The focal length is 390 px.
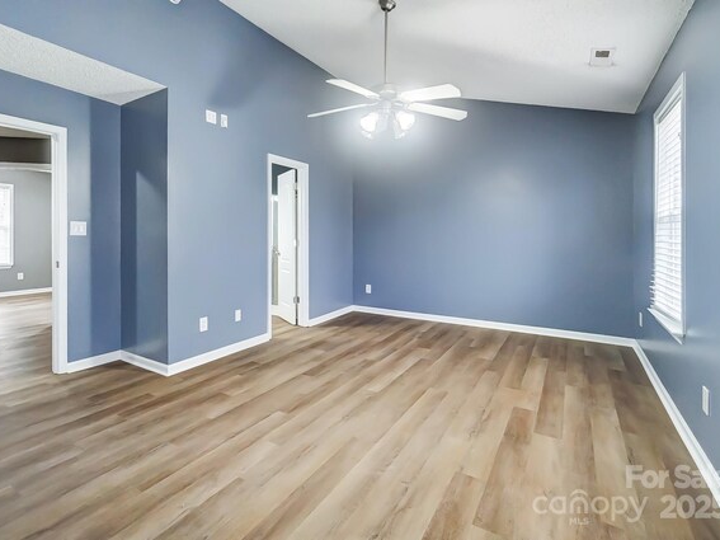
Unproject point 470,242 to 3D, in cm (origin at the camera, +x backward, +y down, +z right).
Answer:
(-535, -38, 152)

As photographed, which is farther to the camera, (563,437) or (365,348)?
(365,348)

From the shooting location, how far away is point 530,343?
15.1ft

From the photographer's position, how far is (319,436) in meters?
2.41

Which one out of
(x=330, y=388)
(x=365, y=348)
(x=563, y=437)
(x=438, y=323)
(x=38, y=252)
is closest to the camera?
(x=563, y=437)

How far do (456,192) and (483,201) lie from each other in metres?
0.39

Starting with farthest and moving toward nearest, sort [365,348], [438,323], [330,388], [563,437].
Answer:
[438,323] > [365,348] > [330,388] > [563,437]

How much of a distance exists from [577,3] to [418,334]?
11.7ft

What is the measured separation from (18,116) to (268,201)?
222 centimetres

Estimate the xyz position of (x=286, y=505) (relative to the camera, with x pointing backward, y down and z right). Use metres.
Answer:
(-1.78, 1.09, -0.34)

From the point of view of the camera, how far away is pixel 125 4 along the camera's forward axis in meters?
2.88

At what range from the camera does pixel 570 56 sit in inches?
127

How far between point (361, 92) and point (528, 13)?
50.7 inches

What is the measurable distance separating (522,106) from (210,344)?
466cm

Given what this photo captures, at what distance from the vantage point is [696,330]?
2.28 metres

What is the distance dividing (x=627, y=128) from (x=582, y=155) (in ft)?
1.63

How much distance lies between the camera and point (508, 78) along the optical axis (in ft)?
13.2

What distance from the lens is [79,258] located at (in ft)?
11.4

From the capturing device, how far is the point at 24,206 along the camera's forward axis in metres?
7.66

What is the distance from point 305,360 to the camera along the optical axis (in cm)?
389

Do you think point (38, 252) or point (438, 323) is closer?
point (438, 323)

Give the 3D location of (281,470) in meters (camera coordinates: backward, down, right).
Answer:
(-2.04, 1.07, -0.42)

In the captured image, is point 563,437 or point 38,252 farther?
point 38,252
